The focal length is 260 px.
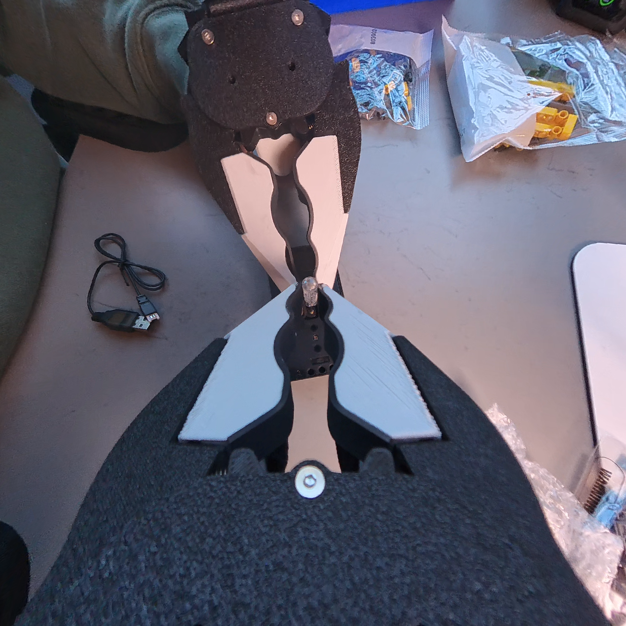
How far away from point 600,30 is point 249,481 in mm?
552

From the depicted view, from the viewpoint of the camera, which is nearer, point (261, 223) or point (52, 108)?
point (261, 223)

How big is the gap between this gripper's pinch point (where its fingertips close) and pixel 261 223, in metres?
0.049

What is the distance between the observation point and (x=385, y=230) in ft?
0.806

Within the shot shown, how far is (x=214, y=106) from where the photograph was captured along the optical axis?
5.27 inches

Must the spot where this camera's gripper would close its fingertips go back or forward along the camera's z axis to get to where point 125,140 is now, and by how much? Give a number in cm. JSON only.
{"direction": "forward", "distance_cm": 10.4}

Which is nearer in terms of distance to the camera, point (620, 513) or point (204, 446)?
point (204, 446)

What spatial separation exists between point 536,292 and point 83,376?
39.1 centimetres

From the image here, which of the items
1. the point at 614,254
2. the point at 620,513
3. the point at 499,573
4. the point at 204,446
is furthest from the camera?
the point at 614,254

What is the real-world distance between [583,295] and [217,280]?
0.320 m

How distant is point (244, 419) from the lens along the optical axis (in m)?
0.068

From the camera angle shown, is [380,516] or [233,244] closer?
[380,516]

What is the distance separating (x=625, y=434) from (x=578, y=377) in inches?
1.92

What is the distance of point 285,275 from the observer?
0.165 meters

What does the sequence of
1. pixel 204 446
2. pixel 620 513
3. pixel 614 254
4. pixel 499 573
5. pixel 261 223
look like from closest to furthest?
pixel 499 573 < pixel 204 446 < pixel 261 223 < pixel 620 513 < pixel 614 254

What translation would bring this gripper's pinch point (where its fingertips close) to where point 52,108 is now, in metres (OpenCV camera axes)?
(-0.251, -0.183, 0.100)

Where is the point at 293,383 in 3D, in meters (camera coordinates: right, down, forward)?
(-0.016, 0.058, 0.214)

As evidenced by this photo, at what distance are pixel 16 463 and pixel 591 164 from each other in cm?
57.0

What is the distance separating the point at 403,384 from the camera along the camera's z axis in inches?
3.06

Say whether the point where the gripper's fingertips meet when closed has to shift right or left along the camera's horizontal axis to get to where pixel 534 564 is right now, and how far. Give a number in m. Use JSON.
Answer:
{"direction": "right", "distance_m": 0.038}

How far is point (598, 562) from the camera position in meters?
0.149

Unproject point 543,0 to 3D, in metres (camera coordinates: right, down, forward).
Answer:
(0.276, -0.375, 0.315)

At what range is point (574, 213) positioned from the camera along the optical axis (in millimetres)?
250

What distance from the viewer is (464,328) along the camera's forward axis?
0.737 feet

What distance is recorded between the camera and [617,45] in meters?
0.298

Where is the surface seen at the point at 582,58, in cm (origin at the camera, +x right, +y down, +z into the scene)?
(26.0, -24.5, 25.3)

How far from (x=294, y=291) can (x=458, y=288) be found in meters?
0.176
